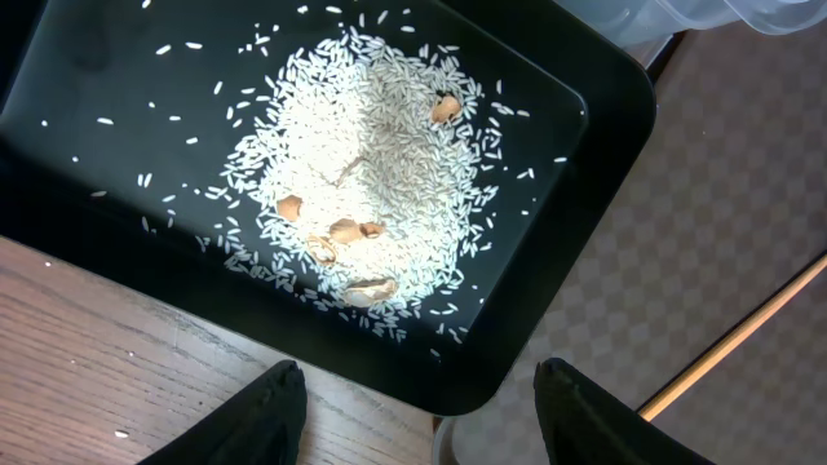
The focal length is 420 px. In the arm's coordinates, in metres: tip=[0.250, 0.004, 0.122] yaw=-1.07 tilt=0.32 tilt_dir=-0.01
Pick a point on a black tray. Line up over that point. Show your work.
Black tray: pixel (82, 76)
Going straight down, the gripper lands at: (376, 255)
Offset right in the image ≈ -0.131 m
Offset up in the image ≈ 0.085 m
Image right, in the arm's axes = (cos(yaw), sin(yaw)) = (cos(-1.07), sin(-1.07)) = (0.480, -0.877)
Image up, in the arm's axes = (-sin(yaw), cos(yaw)) = (0.877, 0.480)
Move = offset right × image right + offset up × image up = -0.131 × (0.480, -0.877) + 0.085 × (0.877, 0.480) = (0.012, 0.156) m
New position = tip + move = (0.250, 0.004) + (0.012, 0.156) = (0.262, 0.160) m
Distance to move = √(0.012² + 0.156²) = 0.156 m
Lined up to begin with (within 0.02 m)? 0.156 ≥ 0.02, so no
